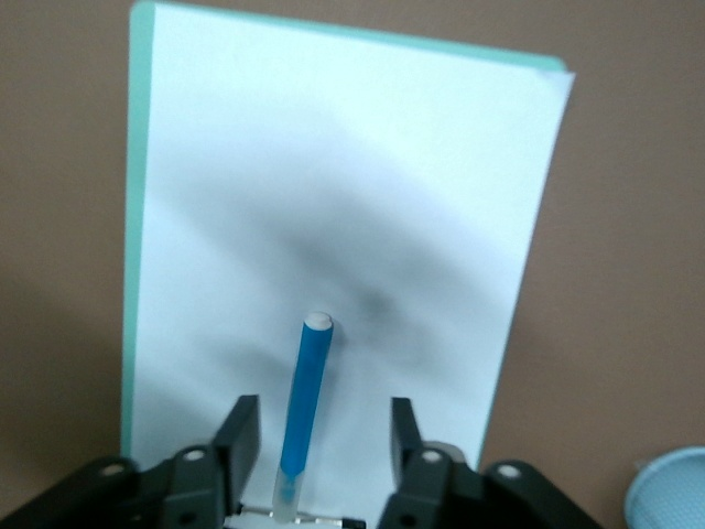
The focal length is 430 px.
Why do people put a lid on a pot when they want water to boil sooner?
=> A lid traps heat and steam, so less energy escapes and the water heats up faster.
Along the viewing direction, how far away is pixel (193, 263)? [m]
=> 0.236m
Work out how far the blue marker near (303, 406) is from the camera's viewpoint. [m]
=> 0.239m
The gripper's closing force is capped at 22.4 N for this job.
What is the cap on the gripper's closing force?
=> The closing force is capped at 22.4 N.
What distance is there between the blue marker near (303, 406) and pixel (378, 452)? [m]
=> 0.059m
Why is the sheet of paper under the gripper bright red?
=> It isn't red; the paper is white.
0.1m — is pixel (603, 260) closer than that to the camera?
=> no
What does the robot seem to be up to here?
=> Picking up or placing a marker
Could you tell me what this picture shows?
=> A black two-fingered gripper is positioned around a blue marker with a white end, above a white sheet of paper with a teal edge behind it on a brown surface.
